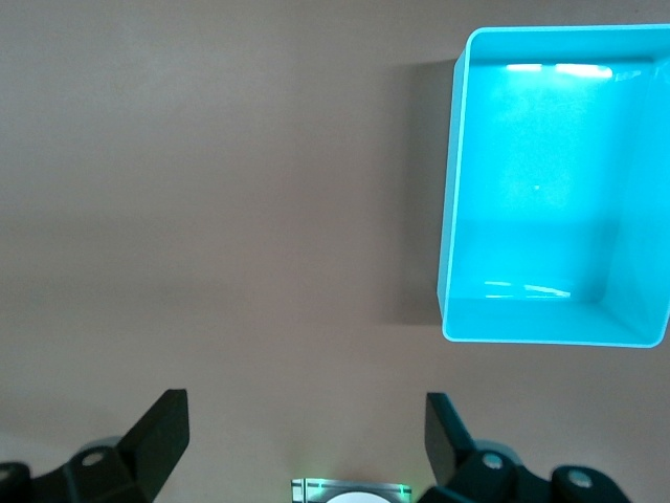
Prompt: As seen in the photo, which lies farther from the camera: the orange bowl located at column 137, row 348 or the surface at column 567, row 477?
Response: no orange bowl in this image

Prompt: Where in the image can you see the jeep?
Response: jeep not found

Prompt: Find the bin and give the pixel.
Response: column 555, row 253

